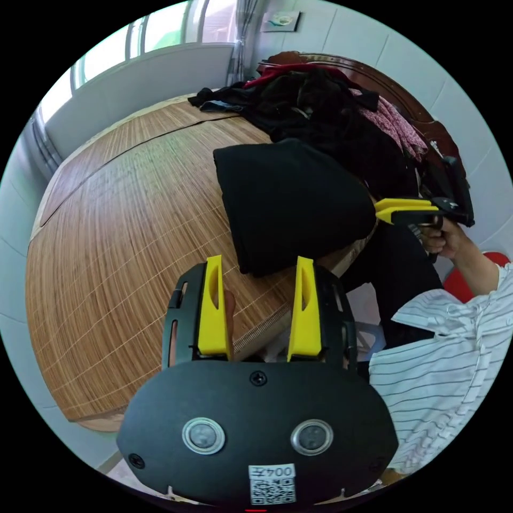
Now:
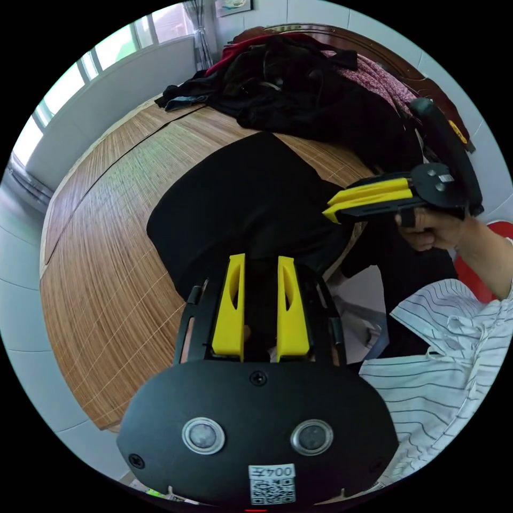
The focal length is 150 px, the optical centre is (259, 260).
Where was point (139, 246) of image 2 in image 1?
[167, 221]
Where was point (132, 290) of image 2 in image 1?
[148, 263]
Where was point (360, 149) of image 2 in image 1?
[368, 180]
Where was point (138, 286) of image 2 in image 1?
[158, 259]
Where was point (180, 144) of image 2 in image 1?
[216, 142]
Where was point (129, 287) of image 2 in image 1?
[145, 259]
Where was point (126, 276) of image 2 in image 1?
[144, 248]
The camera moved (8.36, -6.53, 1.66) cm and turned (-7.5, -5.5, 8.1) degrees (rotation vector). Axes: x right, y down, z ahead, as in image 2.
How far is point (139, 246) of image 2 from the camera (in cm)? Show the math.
Match in image 1: (167, 221)
Lens distortion: too large to triangulate
Estimated depth ~ 27.9 cm
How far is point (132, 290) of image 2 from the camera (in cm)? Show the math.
Match in image 1: (148, 263)
Lens distortion: too large to triangulate
Estimated depth ~ 25.5 cm
